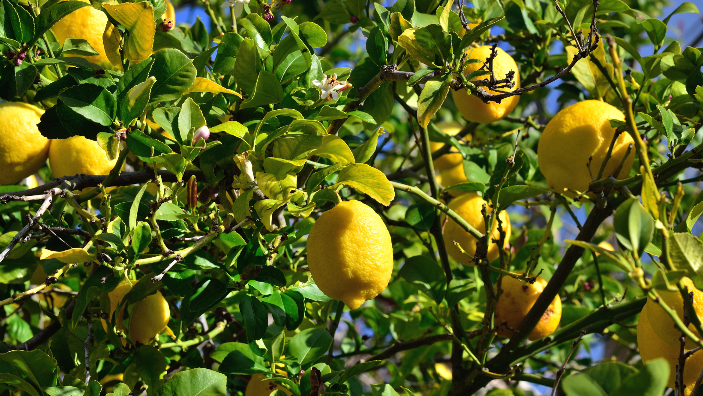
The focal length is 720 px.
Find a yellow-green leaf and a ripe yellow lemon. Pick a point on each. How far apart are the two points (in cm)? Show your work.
Yellow-green leaf: at (368, 182), depth: about 54.8 cm
Ripe yellow lemon: at (351, 253), depth: about 55.3 cm
Difference in the image plane: about 5.6 cm
Depth difference = 55.3 - 54.8 = 0.5 cm
Distance = sqrt(difference in the image plane^2 + depth difference^2) = sqrt(5.6^2 + 0.5^2) = 5.6 cm
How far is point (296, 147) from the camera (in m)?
0.551
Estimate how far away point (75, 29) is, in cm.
71.8
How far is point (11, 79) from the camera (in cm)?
59.0
